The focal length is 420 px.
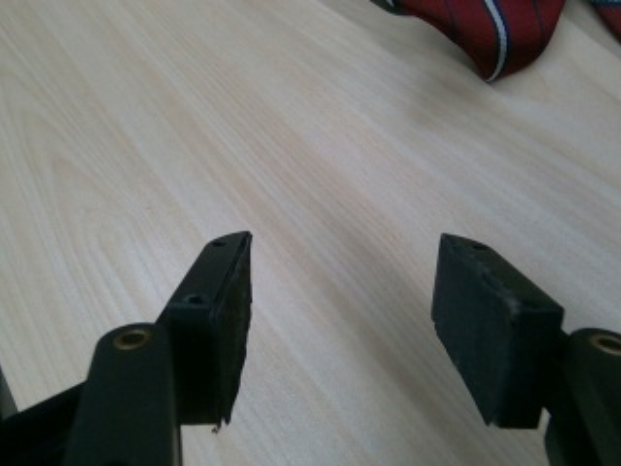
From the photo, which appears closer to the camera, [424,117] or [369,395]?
[369,395]

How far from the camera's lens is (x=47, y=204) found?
20.2 centimetres

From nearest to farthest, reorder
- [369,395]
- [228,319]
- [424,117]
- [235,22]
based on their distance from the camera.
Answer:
1. [228,319]
2. [369,395]
3. [424,117]
4. [235,22]

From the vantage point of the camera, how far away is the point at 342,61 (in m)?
0.182

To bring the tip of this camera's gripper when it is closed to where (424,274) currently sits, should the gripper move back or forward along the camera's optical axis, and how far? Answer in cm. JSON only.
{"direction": "forward", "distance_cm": 3.6}

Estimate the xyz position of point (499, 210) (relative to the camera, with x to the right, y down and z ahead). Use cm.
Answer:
(6.6, -0.8, 14.8)

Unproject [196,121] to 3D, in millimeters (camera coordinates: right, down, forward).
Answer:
(-52, -51, 193)

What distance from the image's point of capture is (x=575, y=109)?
151mm

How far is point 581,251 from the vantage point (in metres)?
0.138

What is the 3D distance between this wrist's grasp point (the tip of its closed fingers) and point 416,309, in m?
0.049

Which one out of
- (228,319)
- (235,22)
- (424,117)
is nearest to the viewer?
(228,319)

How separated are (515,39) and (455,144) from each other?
0.040m

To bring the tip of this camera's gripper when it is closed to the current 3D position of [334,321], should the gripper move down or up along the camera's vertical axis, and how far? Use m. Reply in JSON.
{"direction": "down", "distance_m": 0.025}

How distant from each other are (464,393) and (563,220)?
0.066m

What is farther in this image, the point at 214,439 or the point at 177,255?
the point at 177,255

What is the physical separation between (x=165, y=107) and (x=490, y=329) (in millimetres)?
177

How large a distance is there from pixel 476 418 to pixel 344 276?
0.062 meters

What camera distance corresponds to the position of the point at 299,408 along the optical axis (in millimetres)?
146

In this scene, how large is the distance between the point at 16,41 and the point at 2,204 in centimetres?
10.7

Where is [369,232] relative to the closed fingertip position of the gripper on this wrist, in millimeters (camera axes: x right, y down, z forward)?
(15, -7, 45)

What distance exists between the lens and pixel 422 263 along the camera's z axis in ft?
0.492

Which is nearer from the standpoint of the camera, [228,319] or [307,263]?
[228,319]

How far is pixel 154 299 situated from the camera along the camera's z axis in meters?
0.172

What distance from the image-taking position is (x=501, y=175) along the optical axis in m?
0.151

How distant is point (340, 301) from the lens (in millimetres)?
153

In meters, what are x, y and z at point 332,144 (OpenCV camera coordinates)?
(0.009, -0.036, 0.172)

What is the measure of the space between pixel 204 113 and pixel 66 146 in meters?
0.077
